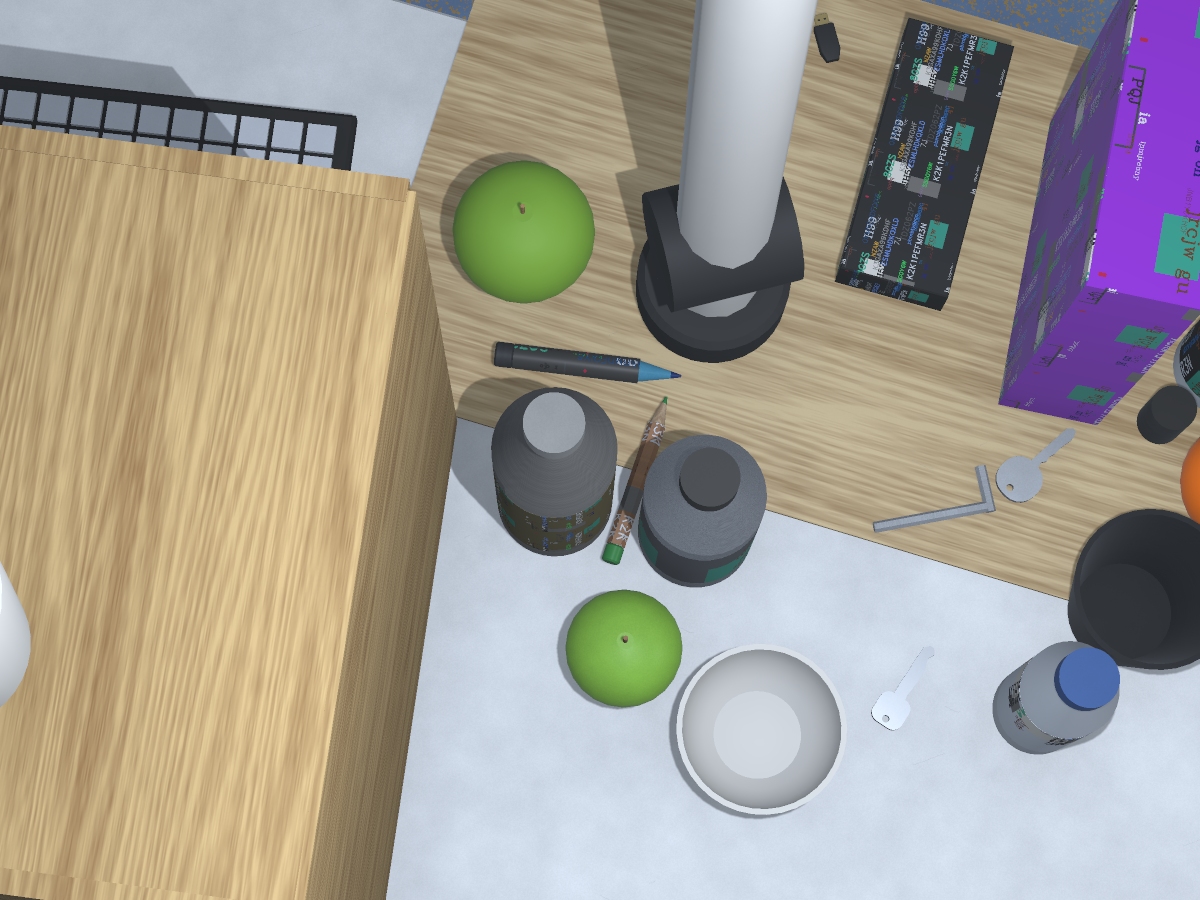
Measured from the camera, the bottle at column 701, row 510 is 4.1 ft away.
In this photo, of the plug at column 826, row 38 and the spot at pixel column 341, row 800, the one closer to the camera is the spot at pixel column 341, row 800.
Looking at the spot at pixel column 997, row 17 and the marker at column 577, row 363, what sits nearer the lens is the marker at column 577, row 363.
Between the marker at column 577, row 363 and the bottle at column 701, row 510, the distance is 0.6 ft.
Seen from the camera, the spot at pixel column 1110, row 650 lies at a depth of 4.2 ft.
